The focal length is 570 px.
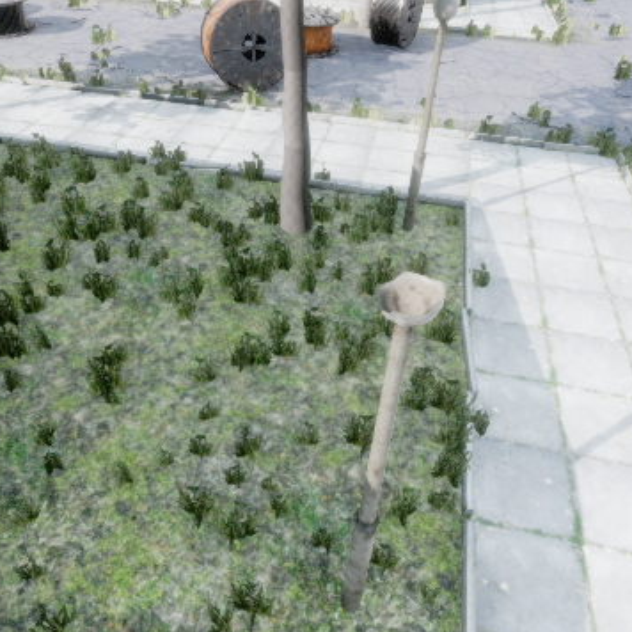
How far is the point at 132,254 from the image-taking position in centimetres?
830

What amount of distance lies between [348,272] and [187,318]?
2448 mm

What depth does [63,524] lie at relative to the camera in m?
5.24

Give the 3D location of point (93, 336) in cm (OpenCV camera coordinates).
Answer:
(-278, 24, 708)

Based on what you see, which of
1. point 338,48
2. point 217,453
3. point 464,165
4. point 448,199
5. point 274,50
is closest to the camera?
point 217,453

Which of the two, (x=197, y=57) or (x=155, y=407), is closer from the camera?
(x=155, y=407)

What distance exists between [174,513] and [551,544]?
138 inches

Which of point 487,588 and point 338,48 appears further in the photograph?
point 338,48

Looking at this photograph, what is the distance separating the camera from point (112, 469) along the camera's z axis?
18.0ft

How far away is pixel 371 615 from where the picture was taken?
15.7 feet

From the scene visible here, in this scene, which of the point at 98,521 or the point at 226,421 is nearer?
the point at 98,521

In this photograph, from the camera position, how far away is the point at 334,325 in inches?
293

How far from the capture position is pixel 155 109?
41.4 feet

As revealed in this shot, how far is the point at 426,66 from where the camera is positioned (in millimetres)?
15838

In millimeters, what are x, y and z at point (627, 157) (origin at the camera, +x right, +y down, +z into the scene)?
(6133, -3152, 11131)

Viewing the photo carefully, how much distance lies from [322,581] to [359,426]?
1.71 metres

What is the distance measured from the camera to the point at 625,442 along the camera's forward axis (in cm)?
624

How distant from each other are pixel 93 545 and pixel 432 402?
369 centimetres

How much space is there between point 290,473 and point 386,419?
281cm

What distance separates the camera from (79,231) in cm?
847

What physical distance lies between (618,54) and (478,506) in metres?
17.6

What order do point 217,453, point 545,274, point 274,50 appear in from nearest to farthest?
point 217,453
point 545,274
point 274,50

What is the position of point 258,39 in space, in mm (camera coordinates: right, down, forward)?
(-1404, -6701, 13498)
